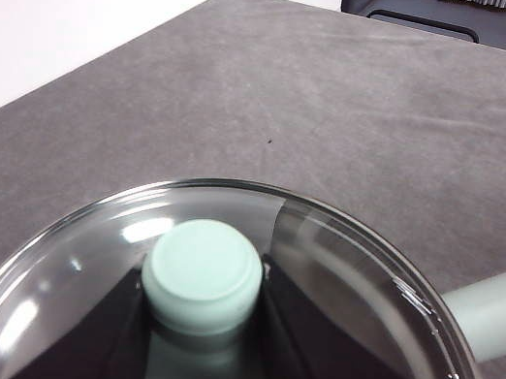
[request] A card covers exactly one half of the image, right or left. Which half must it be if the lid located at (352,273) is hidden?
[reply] right
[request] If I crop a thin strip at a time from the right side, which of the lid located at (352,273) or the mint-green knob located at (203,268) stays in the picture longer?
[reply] the mint-green knob
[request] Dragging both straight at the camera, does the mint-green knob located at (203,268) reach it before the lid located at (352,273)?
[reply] yes
